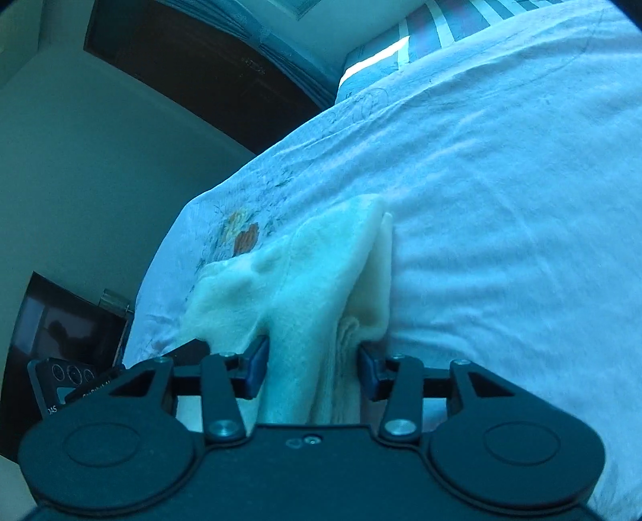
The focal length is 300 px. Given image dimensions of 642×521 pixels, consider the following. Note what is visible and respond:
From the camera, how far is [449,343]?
12.7 cm

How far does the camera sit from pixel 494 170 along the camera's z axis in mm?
139

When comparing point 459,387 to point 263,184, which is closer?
point 459,387

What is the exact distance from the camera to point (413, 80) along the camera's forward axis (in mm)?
233

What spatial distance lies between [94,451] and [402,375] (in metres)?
0.084

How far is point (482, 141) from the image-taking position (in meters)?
0.152

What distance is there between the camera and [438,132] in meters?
0.184

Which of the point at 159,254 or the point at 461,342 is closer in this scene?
the point at 461,342

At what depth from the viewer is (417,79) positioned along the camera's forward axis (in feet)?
0.749

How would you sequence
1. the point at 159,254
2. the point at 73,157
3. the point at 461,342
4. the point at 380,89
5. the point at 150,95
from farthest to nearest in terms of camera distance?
the point at 150,95 → the point at 73,157 → the point at 159,254 → the point at 380,89 → the point at 461,342

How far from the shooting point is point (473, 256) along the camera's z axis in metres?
0.134

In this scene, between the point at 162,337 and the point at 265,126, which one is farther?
the point at 265,126

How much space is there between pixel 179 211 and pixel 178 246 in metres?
1.661

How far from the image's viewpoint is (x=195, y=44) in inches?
56.68

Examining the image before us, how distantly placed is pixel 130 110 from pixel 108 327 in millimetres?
1656

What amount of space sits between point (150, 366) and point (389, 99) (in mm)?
289

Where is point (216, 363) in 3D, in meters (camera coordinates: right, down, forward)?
(-0.032, 0.029, 0.090)

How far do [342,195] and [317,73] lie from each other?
5.408 ft

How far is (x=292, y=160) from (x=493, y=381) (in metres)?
0.344

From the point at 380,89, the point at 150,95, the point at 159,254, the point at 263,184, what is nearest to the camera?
the point at 380,89

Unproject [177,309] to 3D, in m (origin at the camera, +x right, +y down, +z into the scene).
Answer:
(-0.232, 0.060, 0.468)

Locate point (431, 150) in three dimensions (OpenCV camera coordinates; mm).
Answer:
(80, -85, 184)

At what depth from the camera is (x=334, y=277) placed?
0.425ft
